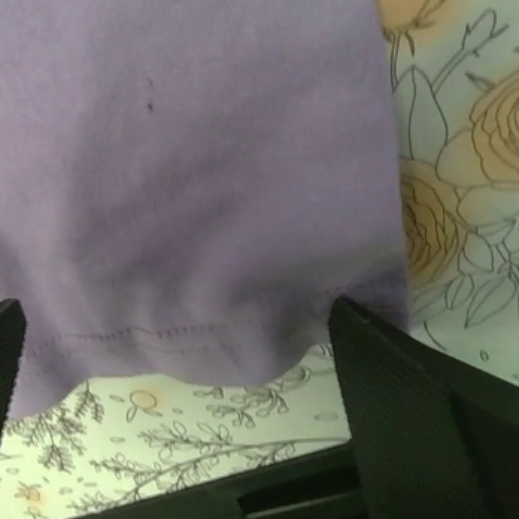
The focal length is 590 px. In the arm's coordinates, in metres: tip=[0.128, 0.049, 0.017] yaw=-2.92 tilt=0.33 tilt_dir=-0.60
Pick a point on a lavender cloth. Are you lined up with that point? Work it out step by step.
Lavender cloth: at (93, 97)
Going straight down, the gripper lands at: (185, 286)
Error right in the picture ~ -0.021 m
Error up in the picture ~ 0.052 m
Picture right, in the arm's axes = (cos(yaw), sin(yaw)) = (cos(-2.92), sin(-2.92)) = (-0.976, -0.220)
Picture up, in the arm's axes = (-sin(yaw), cos(yaw)) = (0.220, -0.976)
Move = error right * picture right + error up * picture up = -0.021 * (-0.976, -0.220) + 0.052 * (0.220, -0.976) = (0.032, -0.046) m
New position = tip + move = (0.128, 0.049) + (0.032, -0.046) = (0.160, 0.003) m
Distance to move = sqrt(0.032**2 + (-0.046)**2) = 0.056 m
Lined up (within 0.02 m)? 0.056 >= 0.02, so no
